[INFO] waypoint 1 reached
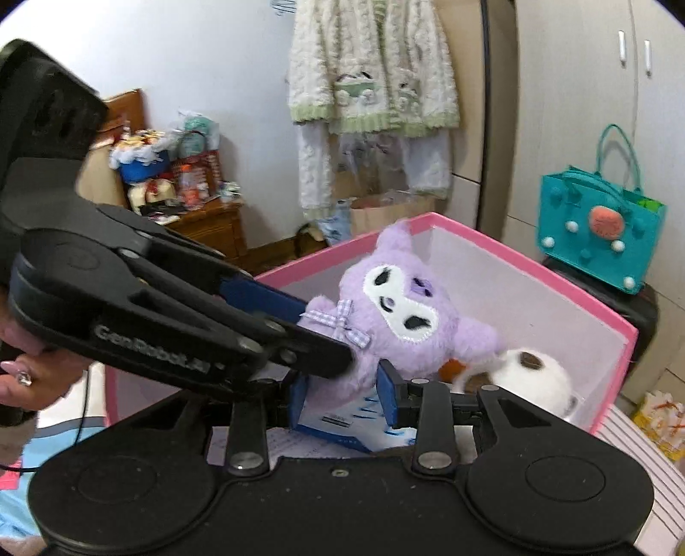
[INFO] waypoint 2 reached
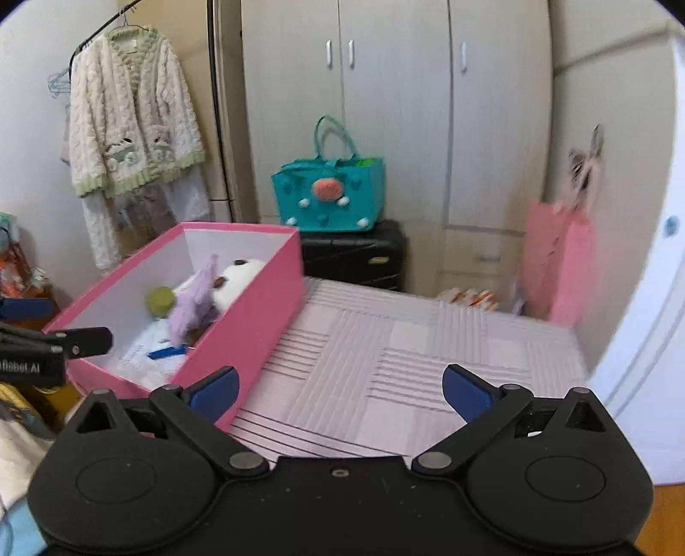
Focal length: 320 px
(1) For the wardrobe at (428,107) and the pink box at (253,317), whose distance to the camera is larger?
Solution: the wardrobe
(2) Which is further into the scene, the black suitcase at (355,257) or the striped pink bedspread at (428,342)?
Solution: the black suitcase
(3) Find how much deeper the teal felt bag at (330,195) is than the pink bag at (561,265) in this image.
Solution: 0.265 m
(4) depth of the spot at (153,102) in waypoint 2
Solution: 0.875 m
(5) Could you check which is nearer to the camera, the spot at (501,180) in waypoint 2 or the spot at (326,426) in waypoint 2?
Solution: the spot at (326,426) in waypoint 2
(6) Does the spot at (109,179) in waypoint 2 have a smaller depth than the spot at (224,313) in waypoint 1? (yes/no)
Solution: no
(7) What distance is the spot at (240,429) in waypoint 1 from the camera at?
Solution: 0.070 m
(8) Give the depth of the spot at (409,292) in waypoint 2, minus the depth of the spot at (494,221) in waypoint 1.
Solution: 0.286 m
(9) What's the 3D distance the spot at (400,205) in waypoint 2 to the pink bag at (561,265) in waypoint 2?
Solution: 0.594 m
